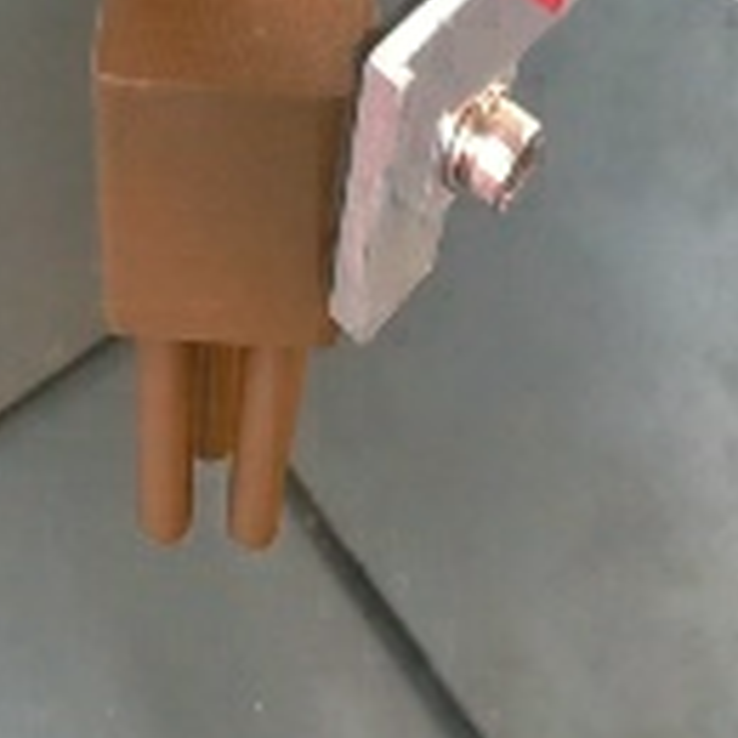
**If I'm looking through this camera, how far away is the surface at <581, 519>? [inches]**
12.5 inches

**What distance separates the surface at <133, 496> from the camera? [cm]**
34.6 centimetres

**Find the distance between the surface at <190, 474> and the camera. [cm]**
18.4 centimetres

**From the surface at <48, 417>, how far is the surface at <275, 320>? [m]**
0.238 metres

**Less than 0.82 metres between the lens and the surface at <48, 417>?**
Yes

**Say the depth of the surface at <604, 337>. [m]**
0.319 metres

